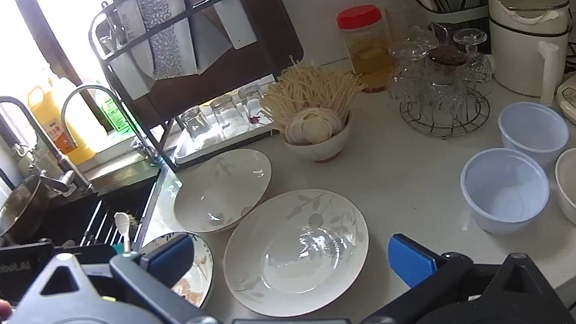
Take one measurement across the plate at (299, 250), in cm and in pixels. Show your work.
Real size ≈ 18.3 cm
Edges: (230, 289), (362, 216)
Size in pixels = √((362 − 230)² + (289 − 216)²) = 151 px
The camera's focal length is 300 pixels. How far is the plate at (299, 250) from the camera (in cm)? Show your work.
Distance = focal length × real size / size in pixels = 300 × 18.3 / 151 = 36.4 cm
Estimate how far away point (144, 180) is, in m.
0.673
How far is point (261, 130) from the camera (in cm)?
60.2
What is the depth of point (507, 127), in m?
0.371
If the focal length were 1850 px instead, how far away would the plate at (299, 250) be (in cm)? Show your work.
Distance = focal length × real size / size in pixels = 1850 × 18.3 / 151 = 224.2 cm
